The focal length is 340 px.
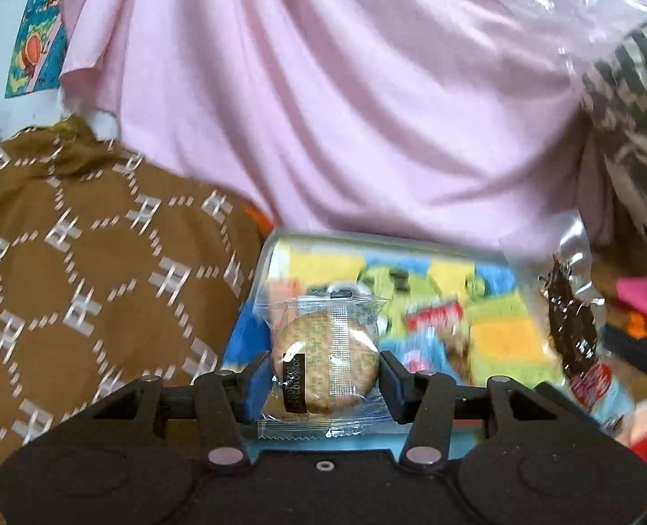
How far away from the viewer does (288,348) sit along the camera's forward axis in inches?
5.26

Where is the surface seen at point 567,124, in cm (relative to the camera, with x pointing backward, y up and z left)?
(-42.3, 23.7, -40.7)

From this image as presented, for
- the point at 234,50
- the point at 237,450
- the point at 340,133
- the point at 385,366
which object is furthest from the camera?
the point at 340,133

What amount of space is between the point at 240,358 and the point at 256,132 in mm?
267

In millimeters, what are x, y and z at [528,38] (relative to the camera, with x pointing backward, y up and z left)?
(-389, 376, -335)

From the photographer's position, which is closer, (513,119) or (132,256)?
(132,256)

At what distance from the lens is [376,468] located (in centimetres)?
5.7

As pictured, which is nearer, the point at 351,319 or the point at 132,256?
the point at 351,319

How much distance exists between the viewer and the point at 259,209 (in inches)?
16.10

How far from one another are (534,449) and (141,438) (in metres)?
0.09

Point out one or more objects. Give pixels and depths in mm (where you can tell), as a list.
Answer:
- clear wrapper [326, 364]
- clear box [272, 255]
- brown patterned cloth [73, 260]: 211 mm
- pink cloth [344, 116]: 414 mm

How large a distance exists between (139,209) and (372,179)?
0.28 m

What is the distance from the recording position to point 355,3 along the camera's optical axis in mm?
366

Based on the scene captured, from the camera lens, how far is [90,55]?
32.6 cm

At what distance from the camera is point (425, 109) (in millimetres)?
417

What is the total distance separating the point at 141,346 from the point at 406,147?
1.281 feet

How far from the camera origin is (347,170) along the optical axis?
1.348 feet

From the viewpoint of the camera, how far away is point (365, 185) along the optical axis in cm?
41.4
